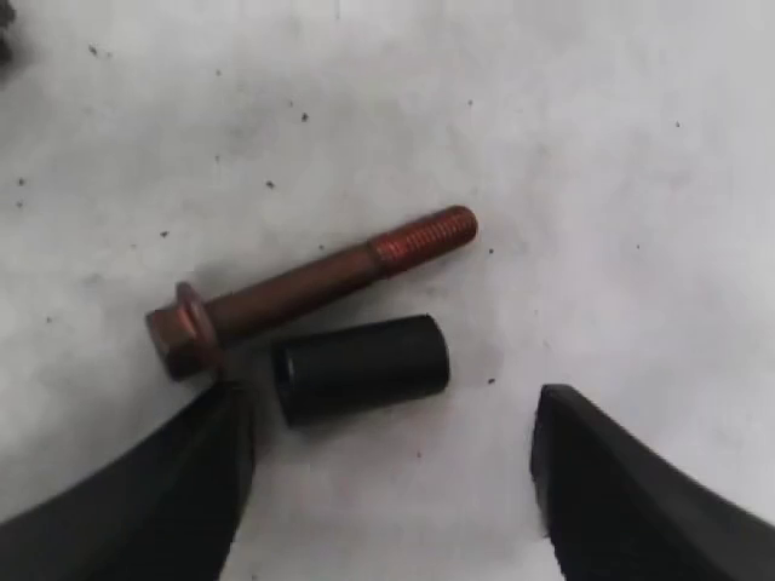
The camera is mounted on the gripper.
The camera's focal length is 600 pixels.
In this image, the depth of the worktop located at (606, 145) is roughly 166 mm.
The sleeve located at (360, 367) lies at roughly 121 mm from the camera.
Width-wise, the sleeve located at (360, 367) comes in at 17 mm.
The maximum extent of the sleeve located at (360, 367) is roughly 37 mm.
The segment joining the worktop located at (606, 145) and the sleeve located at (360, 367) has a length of 97 mm.
